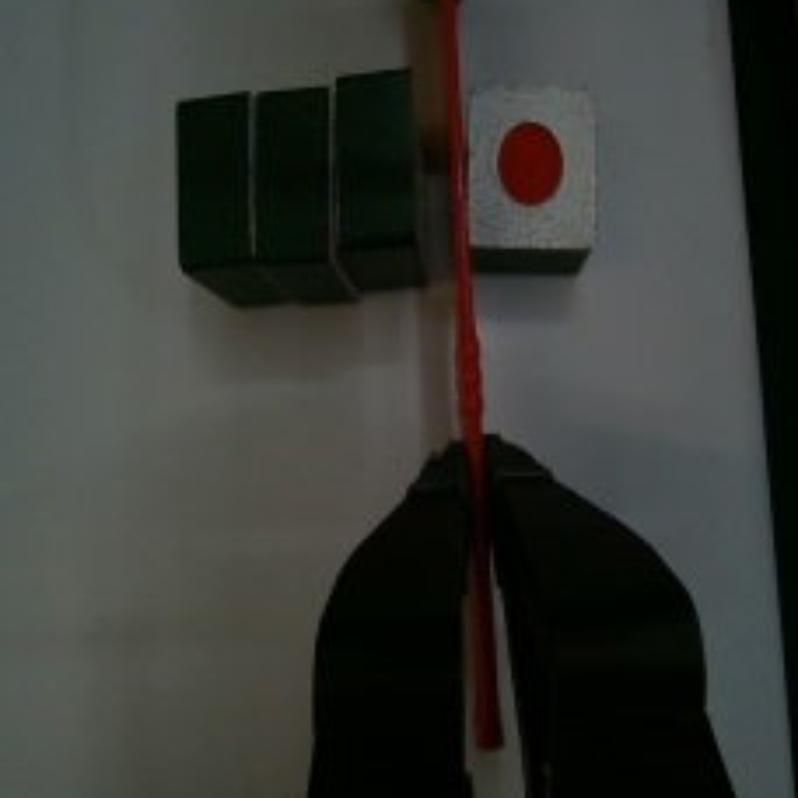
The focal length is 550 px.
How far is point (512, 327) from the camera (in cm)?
17.3
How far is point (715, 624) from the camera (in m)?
0.166
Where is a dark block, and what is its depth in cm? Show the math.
Location: (379, 162)
Edge pixels: (341, 182), (418, 178)
Apparent span = √((418 - 341)² + (182 - 178)²) = 77 px
True span ≈ 1.9 cm
Distance = focal length × true span / apparent span = 550 × 1.9 / 77 = 13.6 cm
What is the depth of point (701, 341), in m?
0.172
